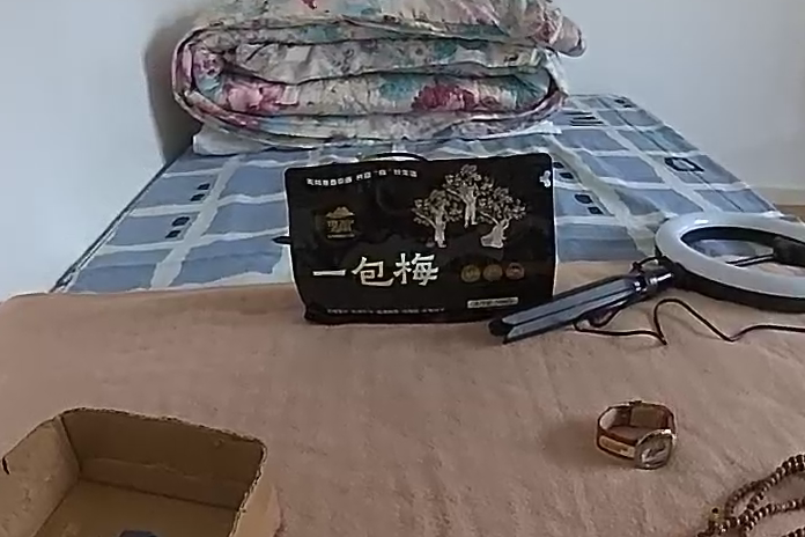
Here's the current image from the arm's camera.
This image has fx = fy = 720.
Prompt: The wristwatch near column 635, row 433 would linger in the frame longest under a pan in which direction, right or left? Return JSON.
Response: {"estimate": "right"}

Prompt: Using clock directions with 12 straight ahead, is the wristwatch near column 635, row 433 nearer 3 o'clock or 9 o'clock for someone in front of the camera facing it? Return JSON.
Response: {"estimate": "9 o'clock"}

